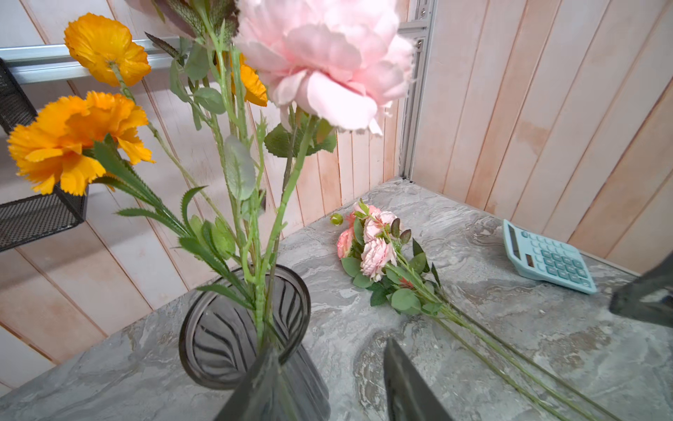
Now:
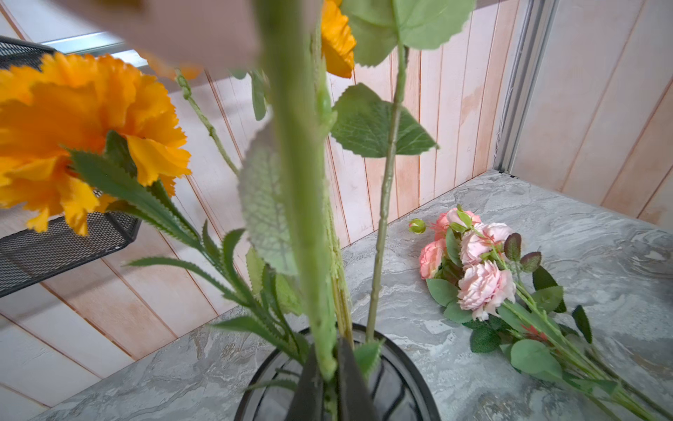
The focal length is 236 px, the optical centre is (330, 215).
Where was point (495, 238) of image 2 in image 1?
[383, 221]
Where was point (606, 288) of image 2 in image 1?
[456, 255]
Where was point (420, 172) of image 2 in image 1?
[340, 177]
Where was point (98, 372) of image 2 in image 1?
[10, 382]
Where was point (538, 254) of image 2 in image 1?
[409, 231]
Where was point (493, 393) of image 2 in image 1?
[382, 330]
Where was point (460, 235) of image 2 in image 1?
[363, 222]
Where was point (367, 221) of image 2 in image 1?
[297, 218]
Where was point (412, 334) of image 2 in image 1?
[329, 301]
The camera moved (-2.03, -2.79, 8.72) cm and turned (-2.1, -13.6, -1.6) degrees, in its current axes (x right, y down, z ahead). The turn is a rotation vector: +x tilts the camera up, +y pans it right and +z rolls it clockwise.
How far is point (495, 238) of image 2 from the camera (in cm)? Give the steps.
Match in image 1: (383, 221)
Lens distortion: small
With the camera's turn undone = (383, 221) rotated by (2.1, 13.6, 1.6) degrees = (446, 215)
Shift in x = 446 - 495 = -49 px
Pixels from centre = 446 - 330 = 116 px
Depth = (focal length * move right - pixels from centre * move ahead) / shift = (236 * (-2.03) - 116 * 8.72) / (-49) = (-479.08 - 1011.52) / (-49) = -1490.6 / (-49) = 30.4 cm
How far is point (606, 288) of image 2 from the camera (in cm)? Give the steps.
Match in image 1: (456, 255)
Lens distortion: small
With the camera's turn undone = (456, 255) rotated by (2.1, 13.6, 1.6) degrees = (538, 257)
Shift in x = 538 - 606 = -68 px
Pixels from centre = 538 - 330 = 208 px
Depth = (focal length * move right - pixels from centre * move ahead) / shift = (236 * (-2.03) - 208 * 8.72) / (-68) = (-479.08 - 1813.76) / (-68) = -2292.84 / (-68) = 33.7 cm
